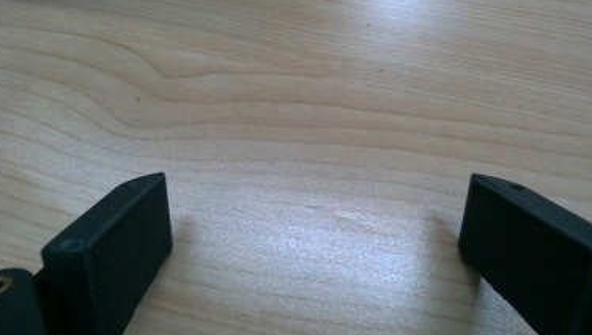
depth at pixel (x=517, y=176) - 114 mm
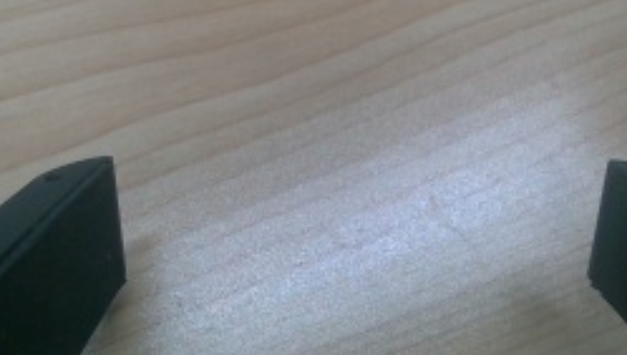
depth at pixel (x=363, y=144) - 122 mm
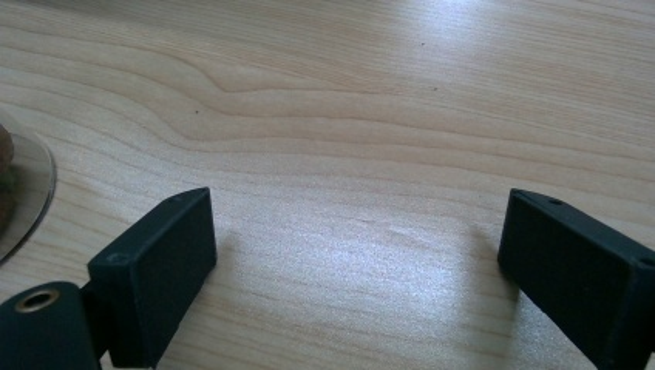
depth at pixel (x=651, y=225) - 106 mm
